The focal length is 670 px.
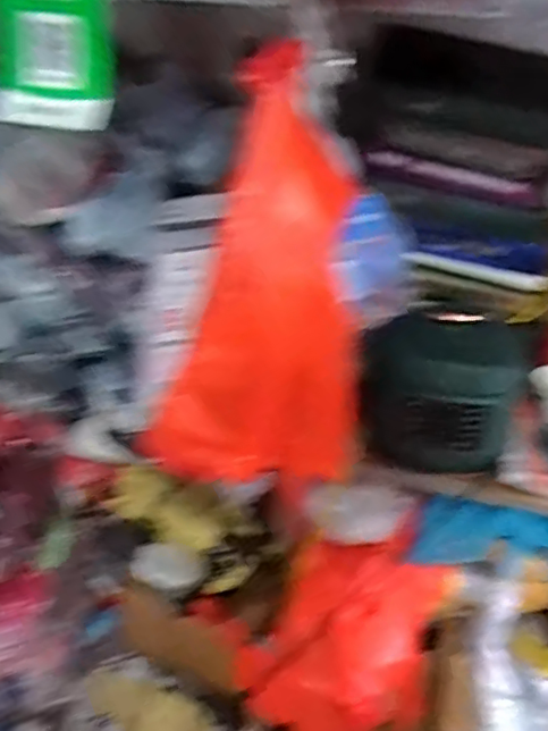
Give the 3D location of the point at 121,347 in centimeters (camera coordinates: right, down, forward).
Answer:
(-24.6, -2.9, 110.4)

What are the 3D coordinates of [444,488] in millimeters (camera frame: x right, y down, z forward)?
(275, 199, 1062)

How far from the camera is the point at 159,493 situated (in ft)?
4.455

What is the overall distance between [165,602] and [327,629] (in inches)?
13.35

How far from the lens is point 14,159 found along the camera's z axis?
1.142 m

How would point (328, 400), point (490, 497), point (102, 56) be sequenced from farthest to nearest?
point (490, 497), point (102, 56), point (328, 400)

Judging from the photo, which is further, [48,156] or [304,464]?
[48,156]

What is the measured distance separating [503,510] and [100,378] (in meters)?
0.688

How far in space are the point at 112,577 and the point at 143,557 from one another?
0.119 m

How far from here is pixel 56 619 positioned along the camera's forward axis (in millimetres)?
1429

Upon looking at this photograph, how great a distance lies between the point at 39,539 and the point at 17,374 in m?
0.458

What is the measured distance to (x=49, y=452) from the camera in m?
1.594

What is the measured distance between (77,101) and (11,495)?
35.77 inches

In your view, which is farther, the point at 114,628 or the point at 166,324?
the point at 114,628

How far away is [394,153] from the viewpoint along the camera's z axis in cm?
110.0

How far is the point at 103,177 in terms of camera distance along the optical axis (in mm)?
1182

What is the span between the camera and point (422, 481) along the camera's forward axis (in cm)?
106.7

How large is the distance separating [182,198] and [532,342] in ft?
2.146

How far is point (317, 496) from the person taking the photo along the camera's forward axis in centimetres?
111.3

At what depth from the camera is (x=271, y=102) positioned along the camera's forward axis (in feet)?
2.549

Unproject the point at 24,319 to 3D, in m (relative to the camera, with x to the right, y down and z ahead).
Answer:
(-0.418, -0.077, 1.150)

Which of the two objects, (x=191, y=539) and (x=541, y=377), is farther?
(x=191, y=539)

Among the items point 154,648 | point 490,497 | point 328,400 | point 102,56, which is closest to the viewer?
point 328,400
